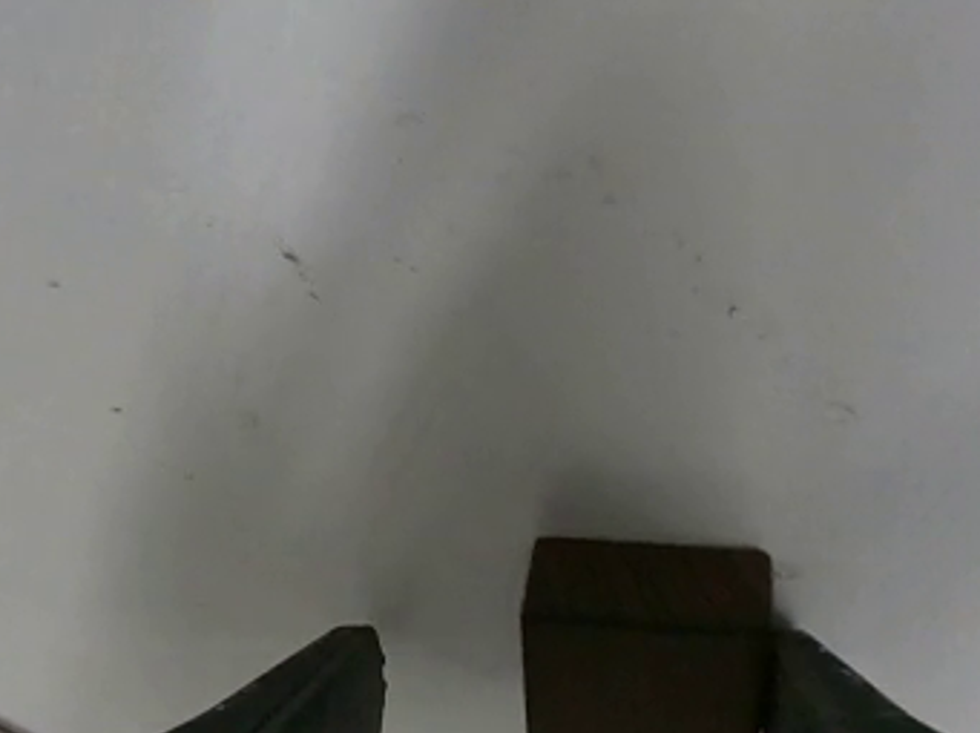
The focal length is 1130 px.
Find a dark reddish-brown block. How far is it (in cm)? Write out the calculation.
Position in the image: (645, 636)
Opposite edges: (524, 654), (765, 669)
Apparent span = √((765 - 524)² + (669 - 654)²) = 241 px
Physical span ≈ 2.9 cm
Depth = focal length · physical span / apparent span = 1130 · 2.9 / 241 = 13.6 cm
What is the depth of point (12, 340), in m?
0.12
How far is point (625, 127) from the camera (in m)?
0.10
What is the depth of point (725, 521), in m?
0.13
